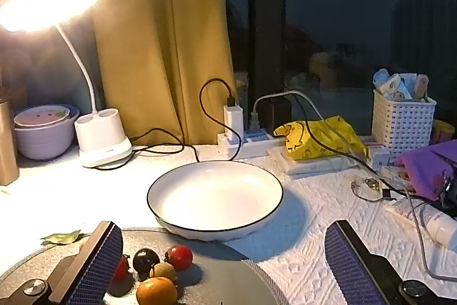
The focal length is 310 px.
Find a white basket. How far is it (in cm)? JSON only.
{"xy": [400, 126], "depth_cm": 47.7}
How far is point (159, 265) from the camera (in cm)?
28.5
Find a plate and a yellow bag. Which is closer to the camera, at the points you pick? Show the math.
Plate: at (217, 200), depth ≈ 43.1 cm
Yellow bag: at (302, 147), depth ≈ 48.8 cm
Compare the depths: 43.1 < 48.8
Closer: plate
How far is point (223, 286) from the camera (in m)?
0.285
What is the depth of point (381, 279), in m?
0.074
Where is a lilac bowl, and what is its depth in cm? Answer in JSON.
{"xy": [42, 142], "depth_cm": 51.9}
